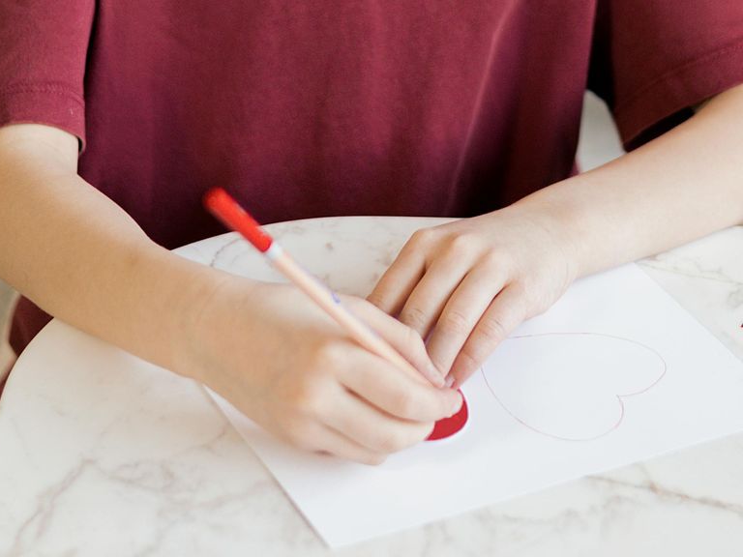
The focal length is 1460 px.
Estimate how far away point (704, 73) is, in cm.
91.9
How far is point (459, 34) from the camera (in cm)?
95.7
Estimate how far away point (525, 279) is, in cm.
80.1
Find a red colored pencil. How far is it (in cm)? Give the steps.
Location: (308, 282)
Opposite edges: (207, 193), (443, 386)
Size in the image = sqrt((443 - 207)^2 + (386 - 193)^2) = 305 px
Physical size: about 14.0 cm
Depth = focal length * physical size / size in the image = 1460 * 14.0 / 305 = 67.0 cm
